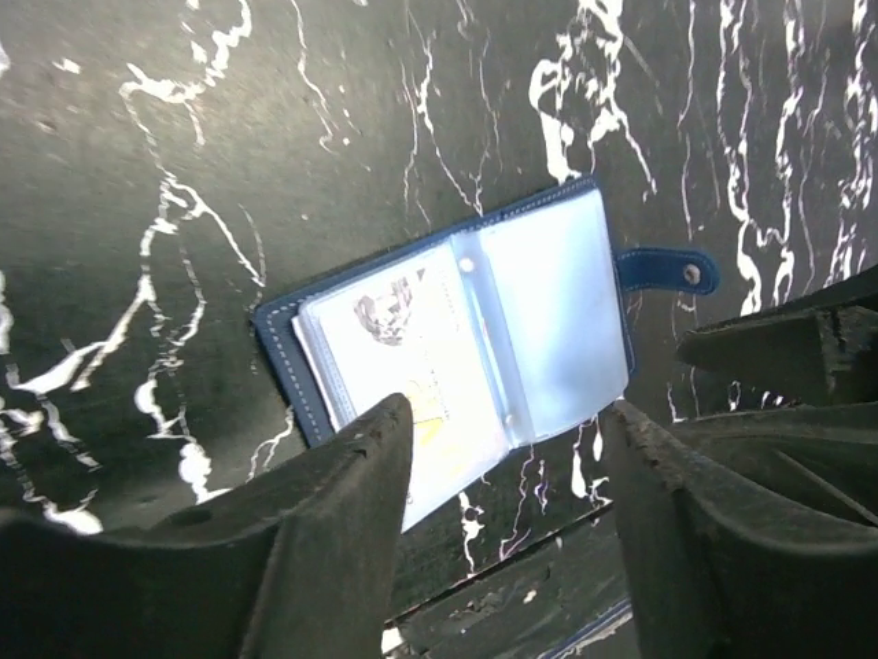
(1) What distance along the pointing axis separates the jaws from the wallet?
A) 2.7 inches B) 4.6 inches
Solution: A)
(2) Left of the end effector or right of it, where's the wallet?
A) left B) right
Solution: A)
